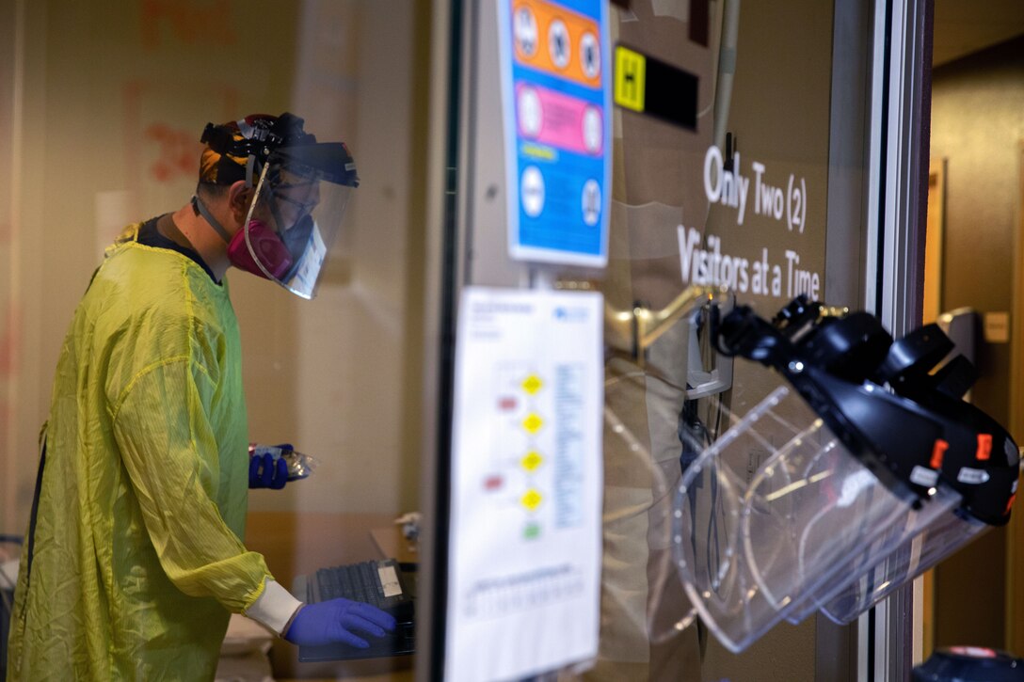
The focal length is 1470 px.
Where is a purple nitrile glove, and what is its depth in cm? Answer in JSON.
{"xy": [338, 624], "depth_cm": 225.6}
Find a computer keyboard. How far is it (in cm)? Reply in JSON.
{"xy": [368, 586], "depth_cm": 260.5}
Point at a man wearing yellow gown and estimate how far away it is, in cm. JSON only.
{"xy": [172, 429], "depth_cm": 226.8}
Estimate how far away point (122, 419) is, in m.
2.265
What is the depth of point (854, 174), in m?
2.406
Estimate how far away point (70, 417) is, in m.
2.391
